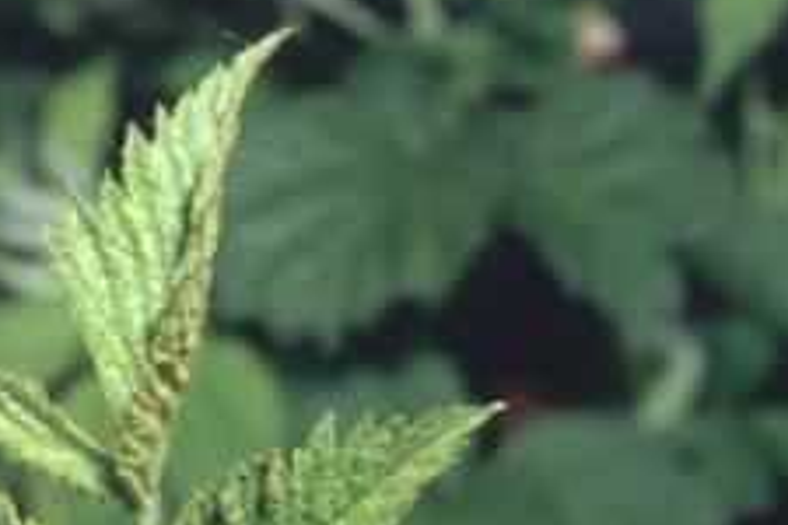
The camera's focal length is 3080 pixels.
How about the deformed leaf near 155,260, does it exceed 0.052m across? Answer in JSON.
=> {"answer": false}
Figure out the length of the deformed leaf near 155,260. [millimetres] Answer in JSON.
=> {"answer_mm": 60}
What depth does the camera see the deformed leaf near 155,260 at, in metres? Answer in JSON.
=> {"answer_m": 0.414}
